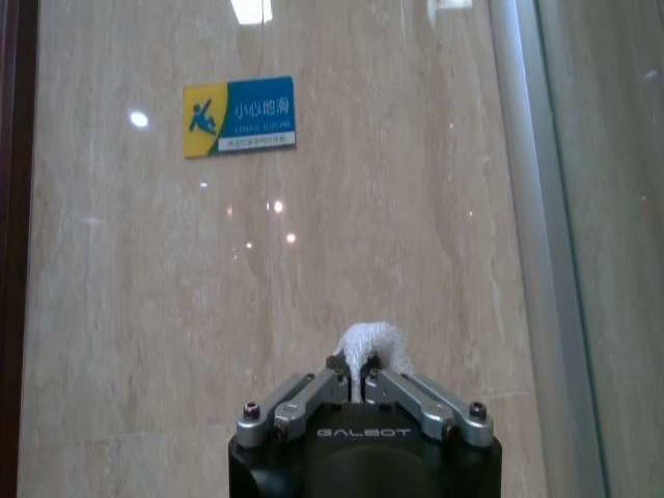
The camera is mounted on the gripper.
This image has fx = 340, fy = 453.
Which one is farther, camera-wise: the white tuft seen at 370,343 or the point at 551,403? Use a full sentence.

Depth comparison of the white tuft seen at 370,343 and the point at 551,403: the farther is the point at 551,403.

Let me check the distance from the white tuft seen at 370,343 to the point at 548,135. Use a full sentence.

The Euclidean distance from the white tuft seen at 370,343 to the point at 548,135 measures 29.7 centimetres.

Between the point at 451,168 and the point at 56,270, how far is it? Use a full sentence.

The straight-line distance between the point at 56,270 and the point at 451,168 is 43.7 centimetres.

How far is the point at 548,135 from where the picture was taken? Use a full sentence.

In this image, the depth of the point at 548,135 is roughly 36.1 centimetres.

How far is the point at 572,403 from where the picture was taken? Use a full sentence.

The distance between the lens and the point at 572,403 is 31.1 centimetres.

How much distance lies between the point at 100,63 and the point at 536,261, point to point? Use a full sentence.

From the point at 100,63 to the point at 536,261 it is 51.1 centimetres.

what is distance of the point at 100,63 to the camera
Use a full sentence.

The camera is separated from the point at 100,63 by 39.0 centimetres.

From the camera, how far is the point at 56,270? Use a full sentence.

The estimated depth of the point at 56,270 from the camera is 35.8 centimetres.

